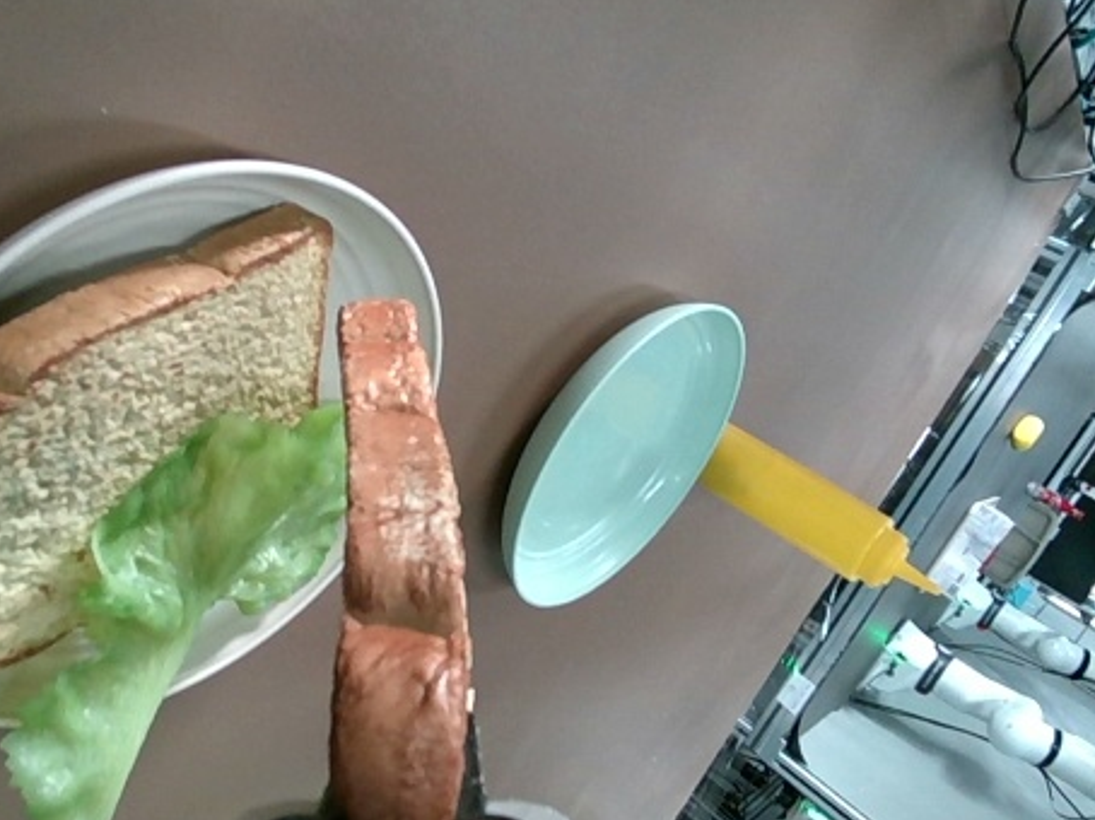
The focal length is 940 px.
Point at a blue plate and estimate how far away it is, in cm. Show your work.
Pixel: (621, 447)
Edge pixels: (517, 588), (722, 307)
Apparent span = √((722 − 517)² + (588 − 307)²) = 348 px
Physical span ≈ 18.9 cm
Distance from the camera = focal length × physical span / apparent span = 940 × 18.9 / 348 = 51.1 cm
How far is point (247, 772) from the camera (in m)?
0.45
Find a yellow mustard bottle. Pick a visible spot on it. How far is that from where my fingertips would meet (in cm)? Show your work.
Where the fingertips would meet: at (413, 764), depth ≈ 16.4 cm
Yellow mustard bottle: at (840, 531), depth ≈ 58.2 cm
Forward = object depth − fingertip depth = 58.2 − 16.4 = 41.8 cm
Right of the fingertips ≈ 24.0 cm
Down from the fingertips ≈ 1.3 cm
Straight-line distance = √(forward² + right² + down²) = √(41.8² + 24.0² + 1.3²) = 48.2 cm
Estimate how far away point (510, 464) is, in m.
0.48
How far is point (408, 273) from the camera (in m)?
0.31
